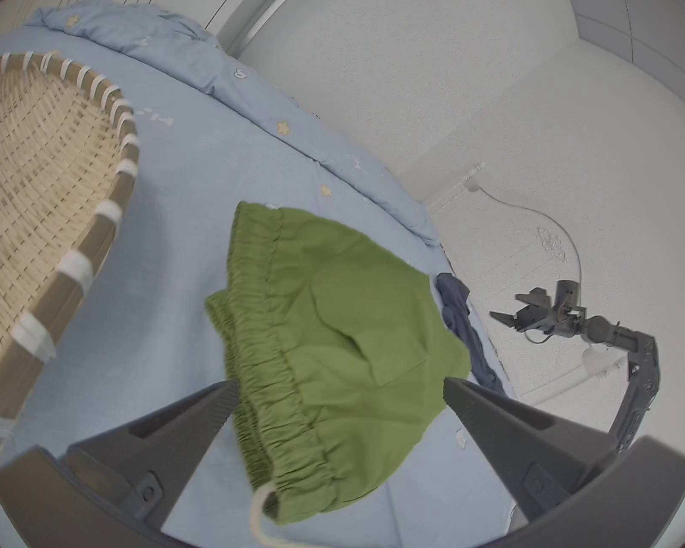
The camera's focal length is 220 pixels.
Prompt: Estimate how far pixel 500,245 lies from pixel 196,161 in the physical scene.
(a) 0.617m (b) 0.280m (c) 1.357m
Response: (c) 1.357m

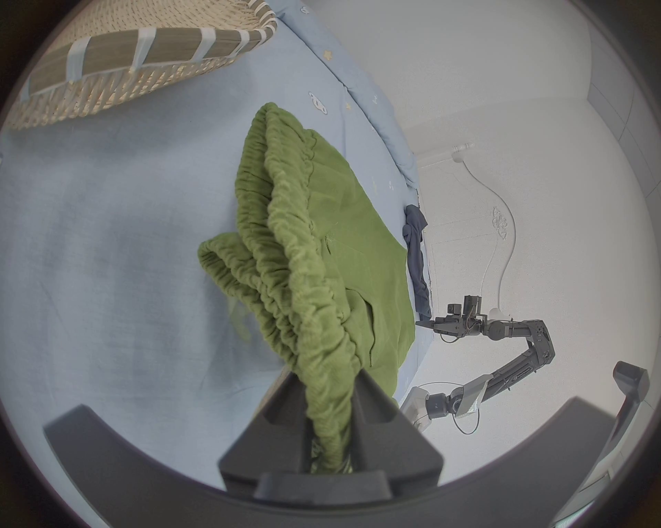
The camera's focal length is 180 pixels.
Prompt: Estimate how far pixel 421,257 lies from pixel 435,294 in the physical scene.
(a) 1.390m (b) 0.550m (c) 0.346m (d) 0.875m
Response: (b) 0.550m

